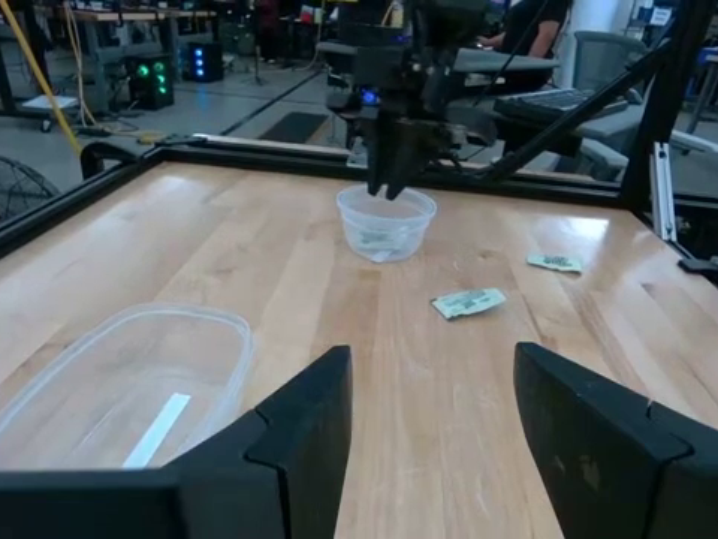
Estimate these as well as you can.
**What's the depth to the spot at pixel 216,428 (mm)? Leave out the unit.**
298

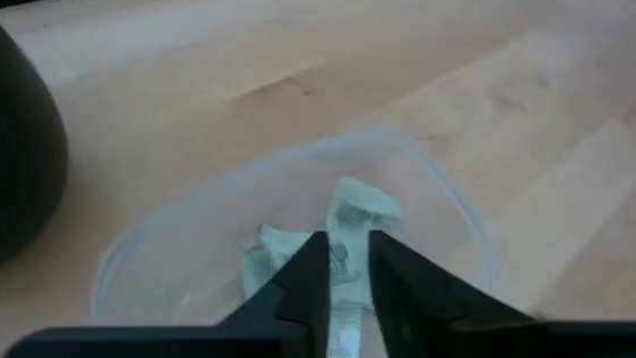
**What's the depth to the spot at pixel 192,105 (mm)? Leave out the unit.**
208

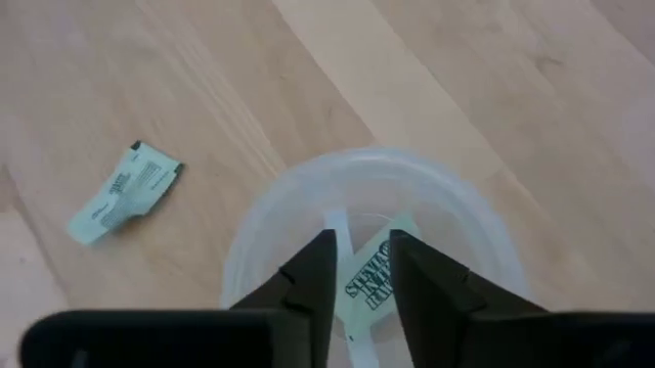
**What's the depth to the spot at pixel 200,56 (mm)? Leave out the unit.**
195

